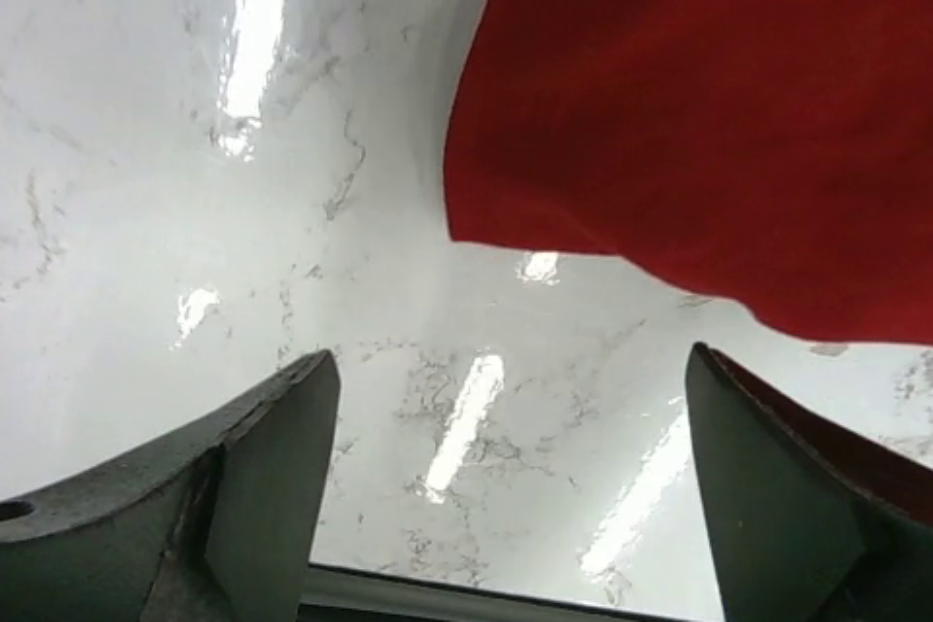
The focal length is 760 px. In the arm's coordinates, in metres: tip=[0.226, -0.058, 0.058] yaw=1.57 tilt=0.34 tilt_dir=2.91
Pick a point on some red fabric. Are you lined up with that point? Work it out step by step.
Red fabric: at (797, 63)
Spot straight below the gripper: (495, 256)
Offset right in the image ~ 0.066 m
Offset up in the image ~ 0.046 m
Image right, in the arm's axes = (cos(yaw), sin(yaw)) = (cos(1.57), sin(1.57)) = (0.001, 1.000)
Image up, in the arm's axes = (-sin(yaw), cos(yaw)) = (-1.000, 0.001)
Move = offset right * image right + offset up * image up = 0.066 * (0.001, 1.000) + 0.046 * (-1.000, 0.001) = (-0.046, 0.066) m
Target = tip + move = (0.226, -0.058) + (-0.046, 0.066) = (0.180, 0.008) m
Distance to move = sqrt((-0.046)**2 + 0.066**2) = 0.080 m
Lined up (within 0.02 m)? 0.080 >= 0.02, so no
